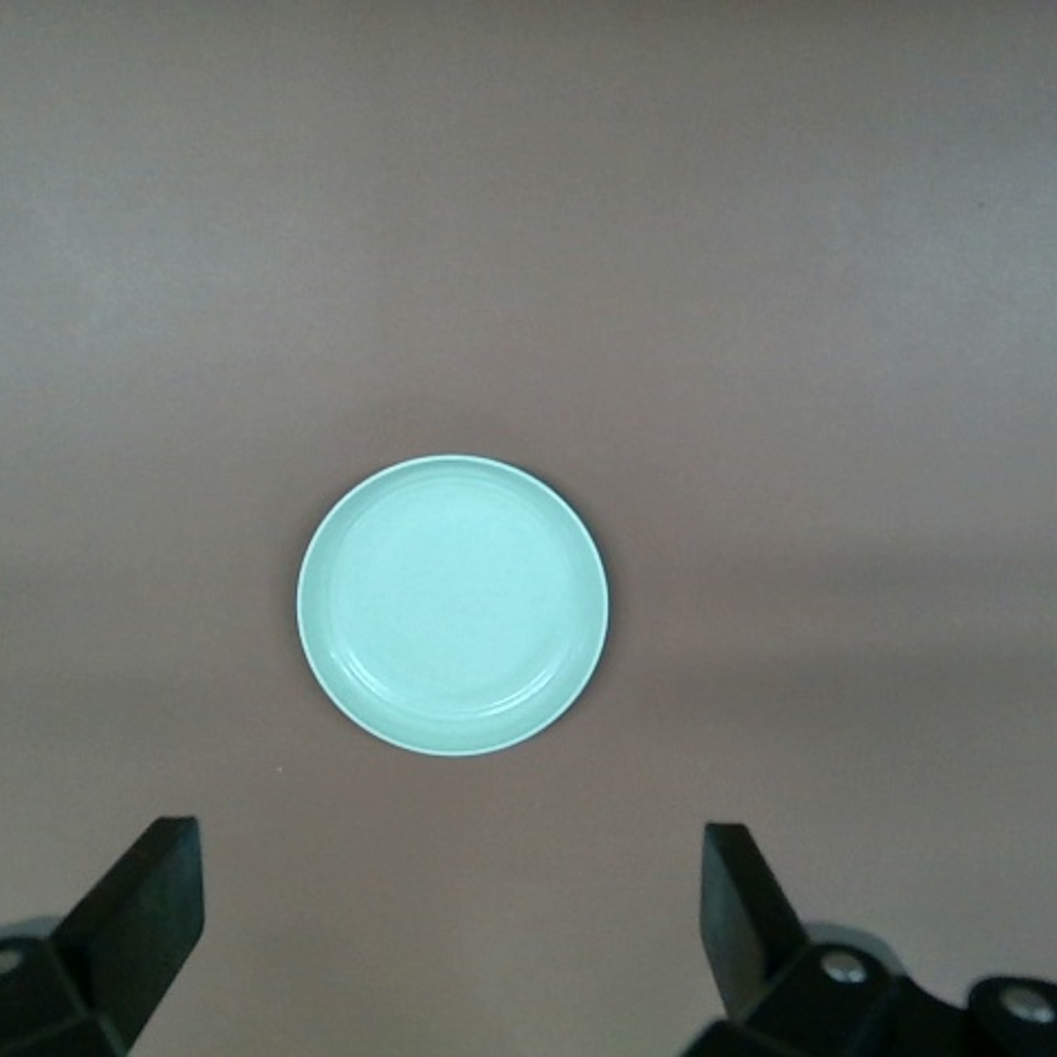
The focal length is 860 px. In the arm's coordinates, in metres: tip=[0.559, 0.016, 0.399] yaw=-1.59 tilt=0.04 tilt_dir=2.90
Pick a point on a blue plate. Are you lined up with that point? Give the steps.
Blue plate: at (454, 589)
Going straight down, the gripper lands at: (498, 532)
Offset right in the image ≈ -0.029 m
Offset up in the image ≈ -0.038 m
Image right, in the arm's axes = (cos(yaw), sin(yaw)) = (cos(-1.59), sin(-1.59)) = (-0.019, -1.000)
Image up, in the arm's axes = (-sin(yaw), cos(yaw)) = (1.000, -0.019)
Move = offset right × image right + offset up × image up = -0.029 × (-0.019, -1.000) + (-0.038) × (1.000, -0.019) = (-0.037, 0.030) m
New position = tip + move = (0.559, 0.016) + (-0.037, 0.030) = (0.522, 0.046) m
Length of the move = √((-0.037)² + 0.030²) = 0.048 m
Lined up (within 0.02 m)? 0.048 ≥ 0.02, so no
